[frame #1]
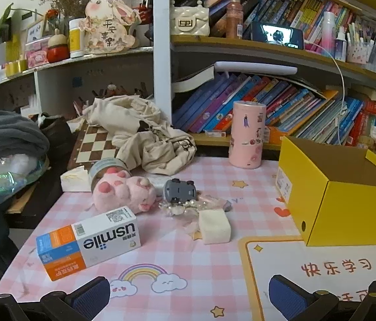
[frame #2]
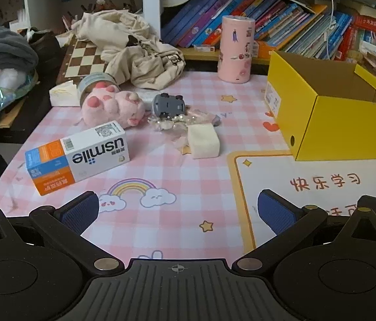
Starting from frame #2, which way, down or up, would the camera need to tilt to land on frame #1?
Up
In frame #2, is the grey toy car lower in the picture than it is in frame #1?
No
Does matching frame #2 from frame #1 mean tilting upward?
No
